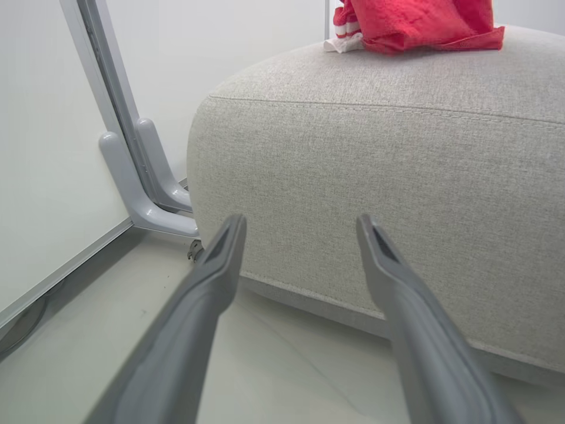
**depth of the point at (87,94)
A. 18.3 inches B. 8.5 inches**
A

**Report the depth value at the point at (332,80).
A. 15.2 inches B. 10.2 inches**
B

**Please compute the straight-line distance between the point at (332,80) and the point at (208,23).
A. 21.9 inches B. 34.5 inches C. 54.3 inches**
A

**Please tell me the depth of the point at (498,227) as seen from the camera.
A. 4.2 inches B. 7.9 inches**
B

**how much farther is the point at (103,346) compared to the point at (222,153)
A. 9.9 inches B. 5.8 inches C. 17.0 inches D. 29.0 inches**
B

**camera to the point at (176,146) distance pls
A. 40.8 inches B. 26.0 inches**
B

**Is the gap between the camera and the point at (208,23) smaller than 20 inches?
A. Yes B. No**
B

